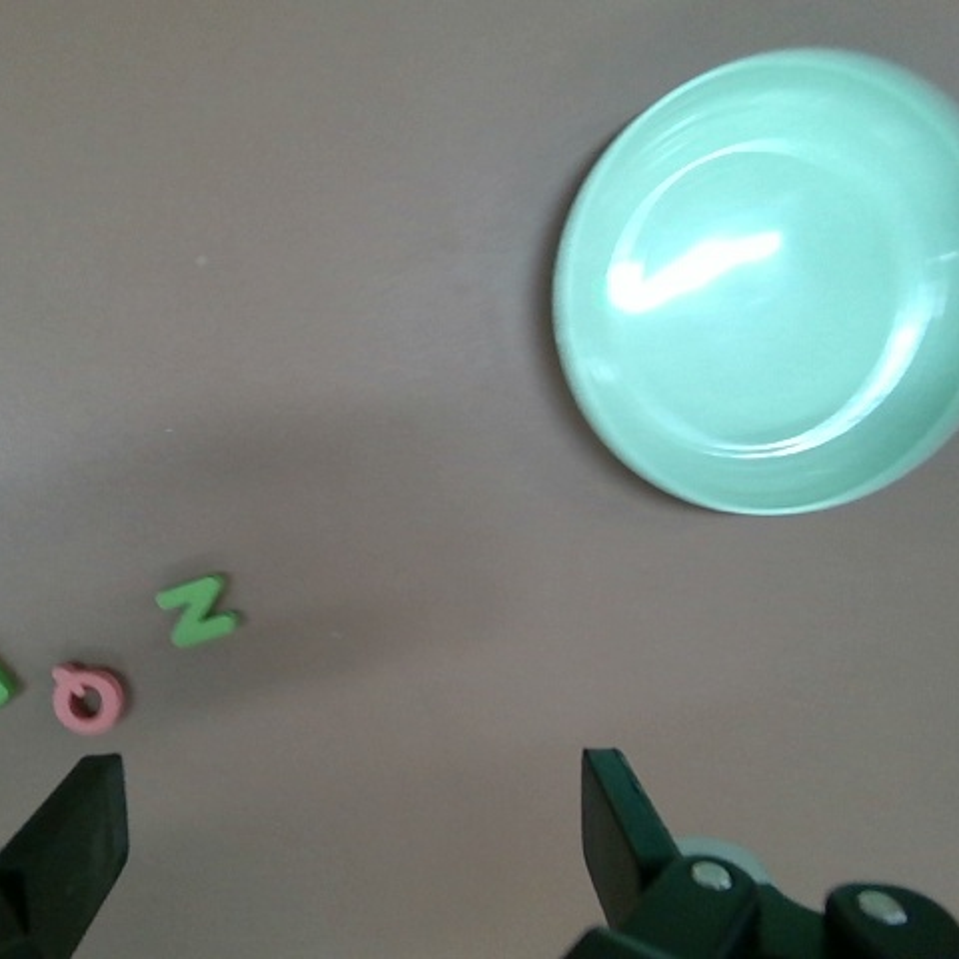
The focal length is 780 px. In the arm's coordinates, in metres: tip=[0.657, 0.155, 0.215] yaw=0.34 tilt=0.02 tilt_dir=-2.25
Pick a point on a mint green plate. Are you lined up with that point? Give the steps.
Mint green plate: at (788, 270)
Where the gripper would land: (386, 548)
Gap right in the image ≈ 0.187 m
Gap up in the image ≈ 0.131 m
Image right, in the arm's axes = (cos(yaw), sin(yaw)) = (cos(0.34), sin(0.34)) = (0.943, 0.333)
Image up, in the arm's axes = (-sin(yaw), cos(yaw)) = (-0.333, 0.943)
Move = gap right × image right + gap up × image up = 0.187 × (0.943, 0.333) + 0.131 × (-0.333, 0.943) = (0.133, 0.186) m
New position = tip + move = (0.657, 0.155) + (0.133, 0.186) = (0.790, 0.341) m
Distance to move = √(0.133² + 0.186²) = 0.229 m
Lined up (within 0.02 m)? 0.229 ≥ 0.02, so no
